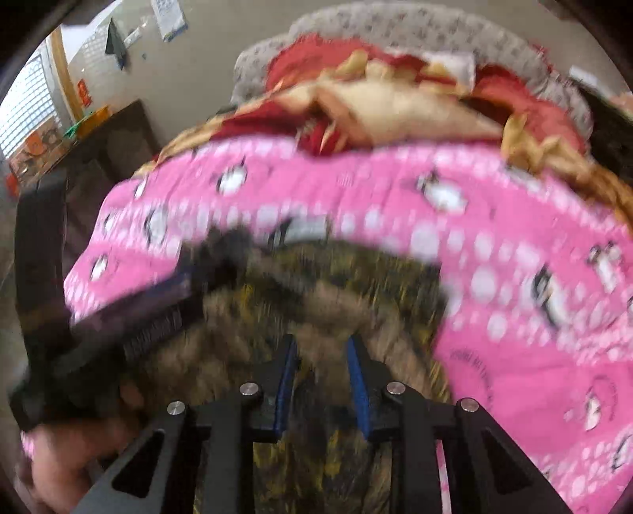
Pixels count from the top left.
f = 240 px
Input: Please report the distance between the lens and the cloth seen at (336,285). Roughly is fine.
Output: The cloth seen at (336,285) sits 13 centimeters from the camera.
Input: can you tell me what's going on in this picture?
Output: a black two-jawed gripper is held over a crumpled camouflage-patterned cloth on a bed, with more bedding and some clutter behind it.
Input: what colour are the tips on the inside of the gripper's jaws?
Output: dark blue and black
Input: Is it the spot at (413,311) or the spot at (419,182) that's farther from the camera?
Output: Of the pair the spot at (413,311) and the spot at (419,182), the one farther out is the spot at (419,182).
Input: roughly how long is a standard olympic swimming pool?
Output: 50 metres
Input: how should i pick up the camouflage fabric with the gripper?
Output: pinch a raised fold and lift slowly
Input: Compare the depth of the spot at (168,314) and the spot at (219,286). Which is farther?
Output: Of the two, the spot at (168,314) and the spot at (219,286), the farther is the spot at (219,286).
